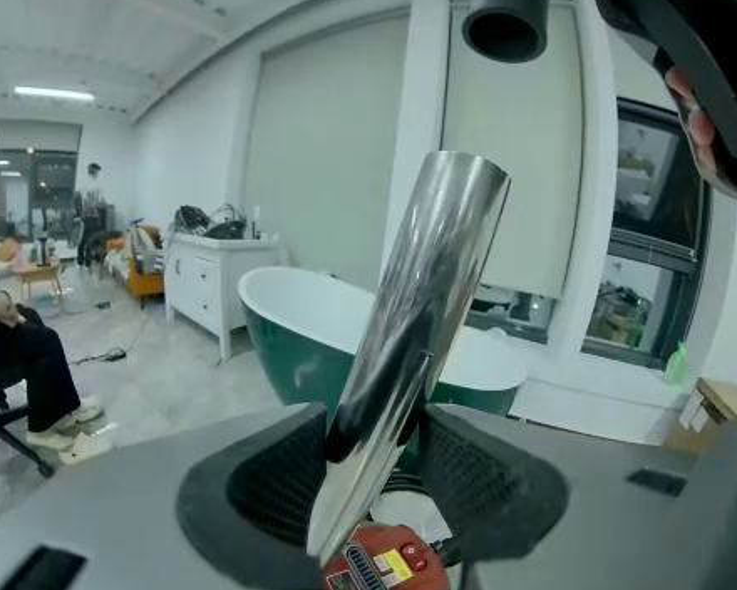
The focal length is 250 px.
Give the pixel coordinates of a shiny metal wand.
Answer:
[417, 307]

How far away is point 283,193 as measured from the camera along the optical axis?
186.7 cm

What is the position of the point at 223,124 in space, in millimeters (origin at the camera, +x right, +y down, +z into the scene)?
(-1367, -1579, 1897)

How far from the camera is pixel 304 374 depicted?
87.5 centimetres

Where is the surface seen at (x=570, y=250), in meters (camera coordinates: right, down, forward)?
(1.029, -0.216, 1.076)

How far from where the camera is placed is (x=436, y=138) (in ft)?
3.972

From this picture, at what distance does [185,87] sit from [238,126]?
1631 mm

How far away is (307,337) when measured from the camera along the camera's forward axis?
2.675ft

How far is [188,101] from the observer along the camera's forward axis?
217.3 centimetres

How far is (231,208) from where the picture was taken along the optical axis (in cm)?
182.9

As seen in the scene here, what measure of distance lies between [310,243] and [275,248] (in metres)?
0.261

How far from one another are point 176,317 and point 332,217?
1.655 m

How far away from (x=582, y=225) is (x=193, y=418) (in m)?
2.081

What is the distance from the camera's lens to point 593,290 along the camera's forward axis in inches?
36.36

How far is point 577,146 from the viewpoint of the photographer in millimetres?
946

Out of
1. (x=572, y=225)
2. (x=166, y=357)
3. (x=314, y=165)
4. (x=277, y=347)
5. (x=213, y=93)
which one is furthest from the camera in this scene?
(x=213, y=93)

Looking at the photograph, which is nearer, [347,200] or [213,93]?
[347,200]

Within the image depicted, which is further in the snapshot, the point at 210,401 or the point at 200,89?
the point at 200,89
